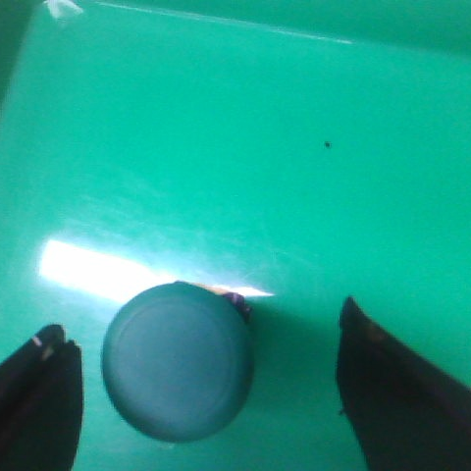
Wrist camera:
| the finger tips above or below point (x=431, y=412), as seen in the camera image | above |
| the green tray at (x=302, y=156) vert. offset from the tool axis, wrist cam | up 2.6 cm |
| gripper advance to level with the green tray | 10.2 cm |
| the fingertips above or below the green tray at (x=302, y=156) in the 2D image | below |
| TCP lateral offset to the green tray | right 4.1 cm |
